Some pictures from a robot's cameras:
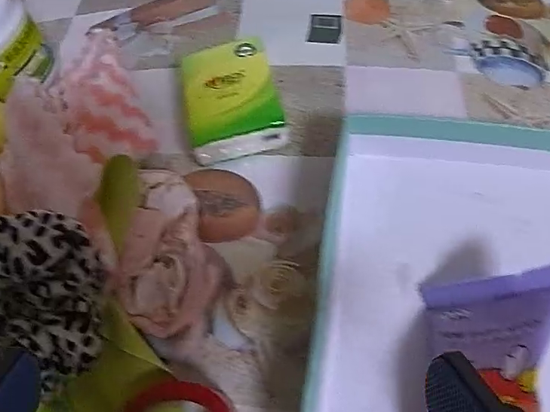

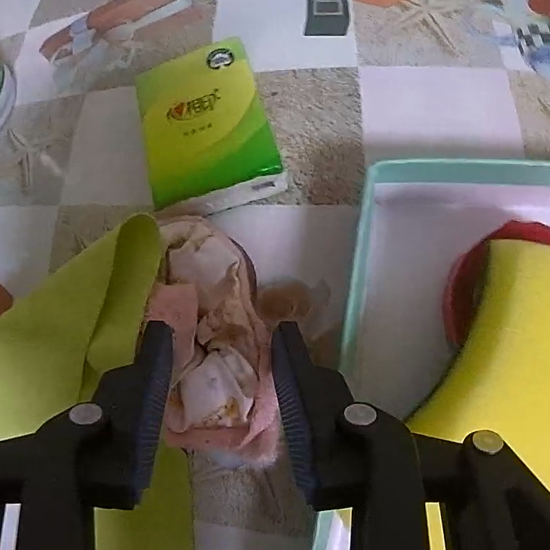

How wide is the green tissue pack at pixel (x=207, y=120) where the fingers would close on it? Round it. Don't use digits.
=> Five centimetres.
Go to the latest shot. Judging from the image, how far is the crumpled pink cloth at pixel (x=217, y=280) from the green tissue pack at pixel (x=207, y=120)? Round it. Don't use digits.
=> Six centimetres.
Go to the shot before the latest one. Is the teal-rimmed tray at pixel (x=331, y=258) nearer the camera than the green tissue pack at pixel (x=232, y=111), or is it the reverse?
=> The teal-rimmed tray.
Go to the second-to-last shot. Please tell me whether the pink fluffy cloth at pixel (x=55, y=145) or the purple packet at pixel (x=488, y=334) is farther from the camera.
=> The pink fluffy cloth.
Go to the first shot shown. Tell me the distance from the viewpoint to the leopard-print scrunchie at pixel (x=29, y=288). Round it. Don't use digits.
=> Sixteen centimetres.
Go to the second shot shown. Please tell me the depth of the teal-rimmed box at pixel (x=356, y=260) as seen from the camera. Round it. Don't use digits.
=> Eleven centimetres.
